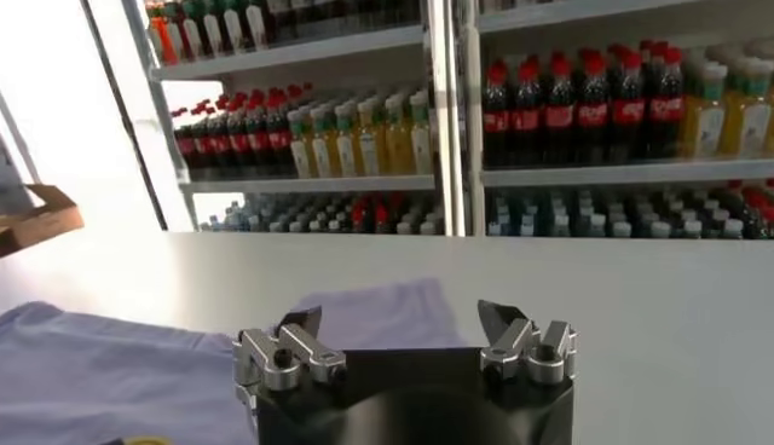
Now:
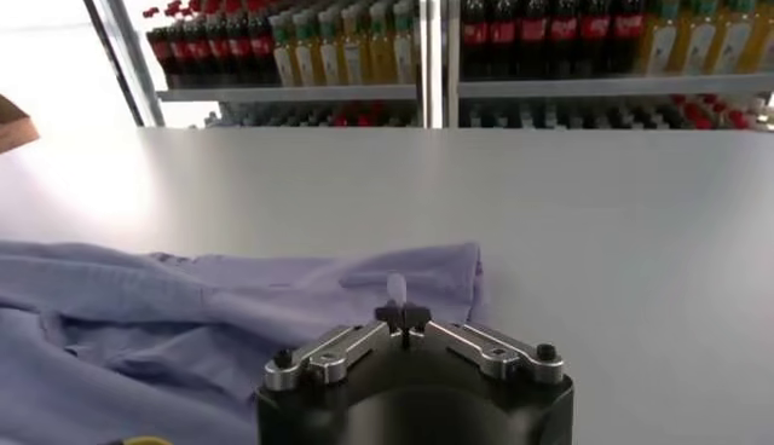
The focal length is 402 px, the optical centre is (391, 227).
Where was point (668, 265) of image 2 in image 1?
out of view
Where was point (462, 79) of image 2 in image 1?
[485, 167]
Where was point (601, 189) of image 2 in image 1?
[669, 333]
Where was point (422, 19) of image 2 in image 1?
[441, 108]
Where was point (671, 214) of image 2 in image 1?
out of view
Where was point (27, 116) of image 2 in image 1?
[74, 205]
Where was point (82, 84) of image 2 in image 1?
[125, 174]
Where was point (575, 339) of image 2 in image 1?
out of view
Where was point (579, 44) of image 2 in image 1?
[612, 129]
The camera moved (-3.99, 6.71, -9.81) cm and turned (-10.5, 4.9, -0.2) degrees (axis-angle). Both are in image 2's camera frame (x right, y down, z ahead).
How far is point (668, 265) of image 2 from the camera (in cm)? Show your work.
Same point in image 1: out of view, so can't triangulate
Depth by eye ~ 33.9 cm
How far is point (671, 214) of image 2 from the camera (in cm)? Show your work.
Same point in image 1: out of view, so can't triangulate
Depth by eye ~ 39.5 cm
